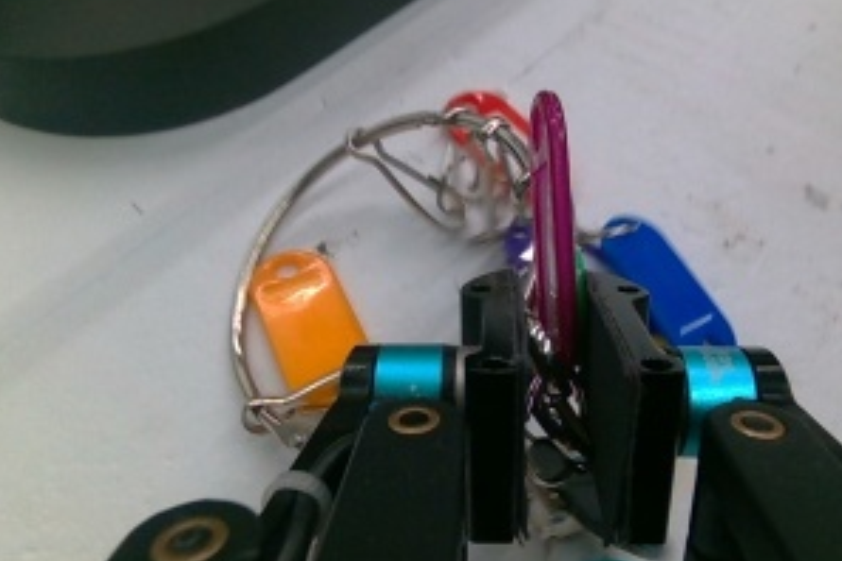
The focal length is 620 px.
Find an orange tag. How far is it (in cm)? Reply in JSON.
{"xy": [313, 327], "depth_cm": 15.4}
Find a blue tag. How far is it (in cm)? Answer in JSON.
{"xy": [639, 256], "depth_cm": 16.3}
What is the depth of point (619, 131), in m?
0.197
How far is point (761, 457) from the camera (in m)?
0.063
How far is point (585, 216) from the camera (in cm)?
18.0
